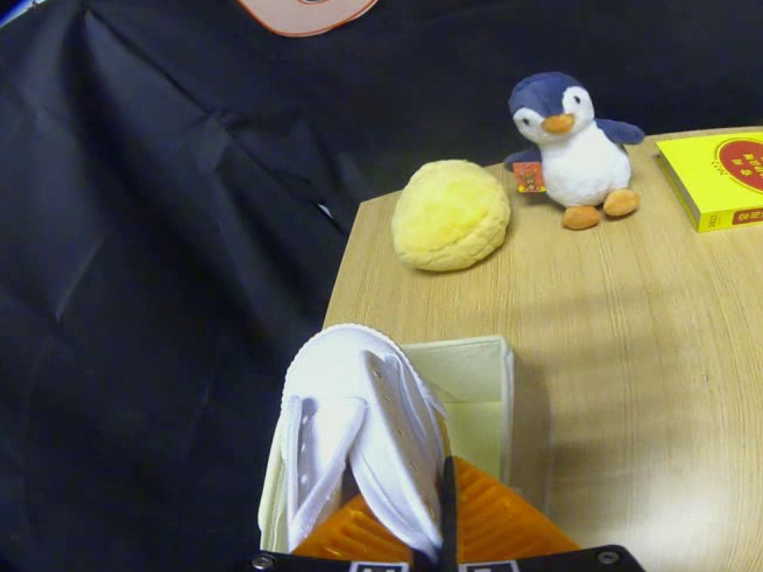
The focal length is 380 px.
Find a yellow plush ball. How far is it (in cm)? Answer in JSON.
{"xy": [450, 214], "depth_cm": 44.6}
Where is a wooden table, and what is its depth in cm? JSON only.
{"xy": [677, 360], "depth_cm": 33.1}
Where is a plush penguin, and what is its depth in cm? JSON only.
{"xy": [572, 152], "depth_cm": 40.6}
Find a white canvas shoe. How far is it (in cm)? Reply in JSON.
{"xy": [357, 430], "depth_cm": 12.1}
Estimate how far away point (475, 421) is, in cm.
35.9
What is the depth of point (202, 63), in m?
0.552
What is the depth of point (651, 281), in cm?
39.1
